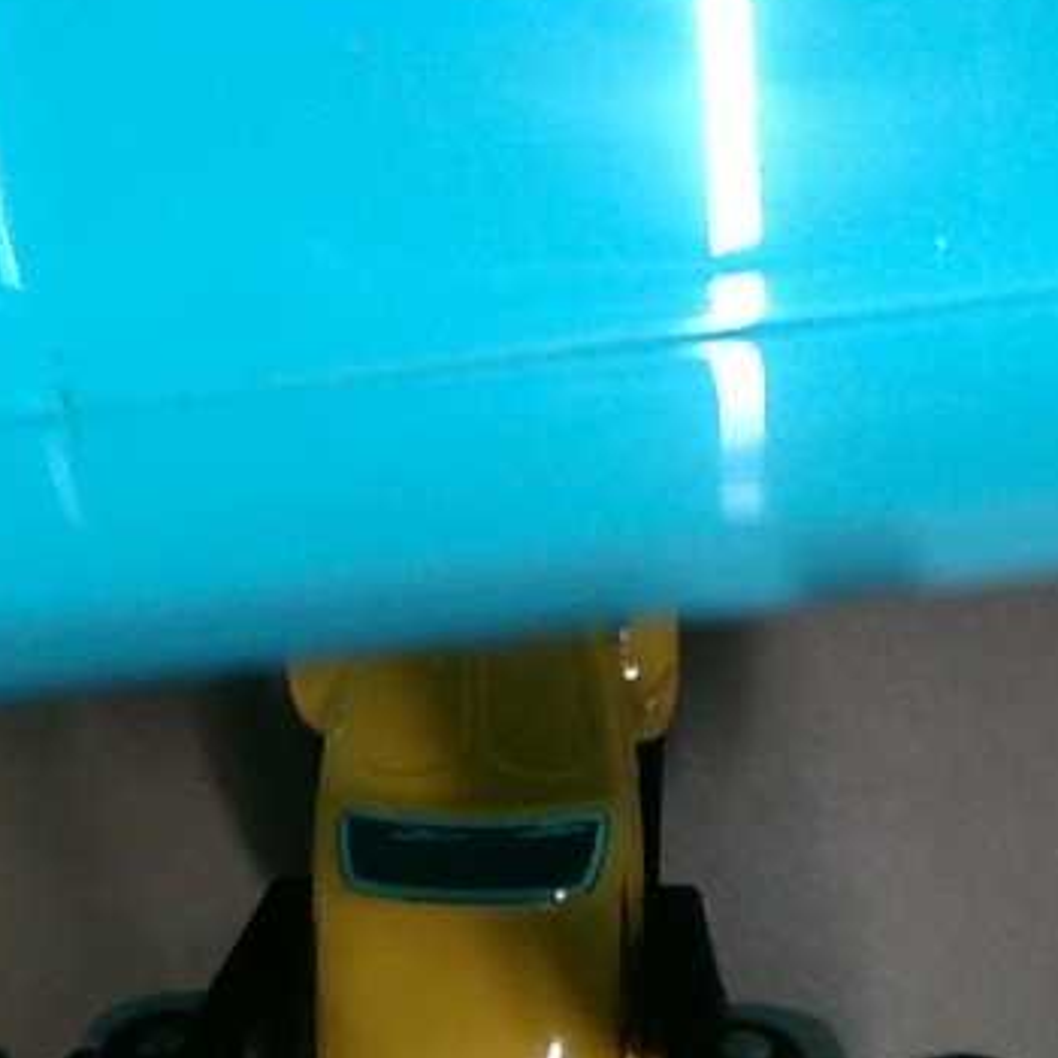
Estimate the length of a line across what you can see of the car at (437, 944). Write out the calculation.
True span ≈ 3.6 cm
Opposite edges: (316, 949), (642, 937)
Span in pixels = √((642 − 316)² + (949 − 937)²) = 326 px
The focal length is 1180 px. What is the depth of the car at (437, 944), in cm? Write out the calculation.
Depth = focal length × true span / span in pixels = 1180 × 3.6 / 326 = 13.0 cm
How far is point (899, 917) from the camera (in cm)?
17.3
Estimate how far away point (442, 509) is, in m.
0.15
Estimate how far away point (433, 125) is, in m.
0.15
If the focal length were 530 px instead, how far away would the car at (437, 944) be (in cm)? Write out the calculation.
Depth = focal length × true span / span in pixels = 530 × 3.6 / 326 = 5.9 cm
